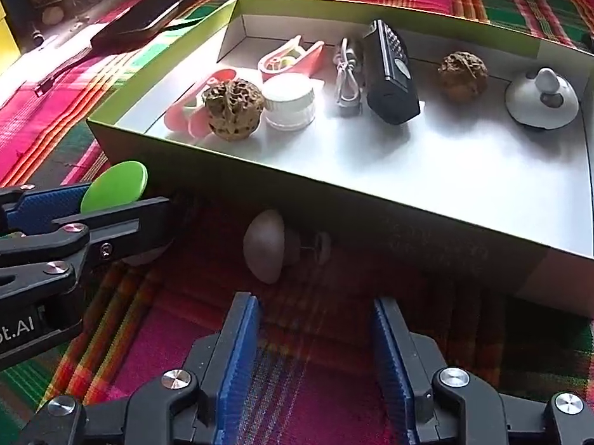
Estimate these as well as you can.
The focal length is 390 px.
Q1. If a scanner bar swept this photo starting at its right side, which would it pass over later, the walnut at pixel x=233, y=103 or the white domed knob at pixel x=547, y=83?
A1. the walnut

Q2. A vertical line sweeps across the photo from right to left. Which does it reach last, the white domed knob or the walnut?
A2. the walnut

